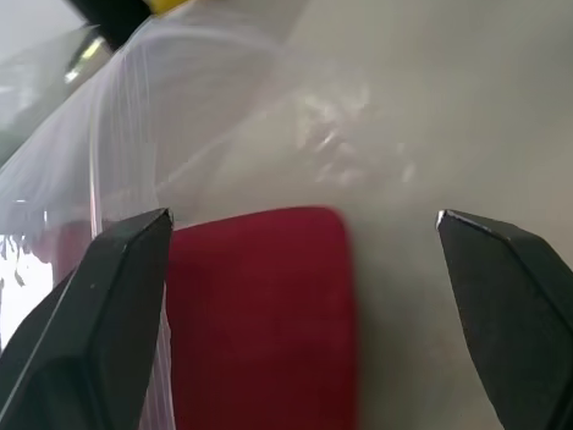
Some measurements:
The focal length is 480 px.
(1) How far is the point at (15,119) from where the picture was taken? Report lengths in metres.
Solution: About 0.395m
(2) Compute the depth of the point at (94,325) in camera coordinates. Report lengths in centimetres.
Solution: About 6.1cm
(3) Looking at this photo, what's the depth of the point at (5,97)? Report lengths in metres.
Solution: About 0.405m
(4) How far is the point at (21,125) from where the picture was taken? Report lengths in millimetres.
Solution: About 394mm
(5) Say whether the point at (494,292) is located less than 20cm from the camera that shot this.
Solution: Yes
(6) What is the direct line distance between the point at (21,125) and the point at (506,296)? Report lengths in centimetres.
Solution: About 41.9cm
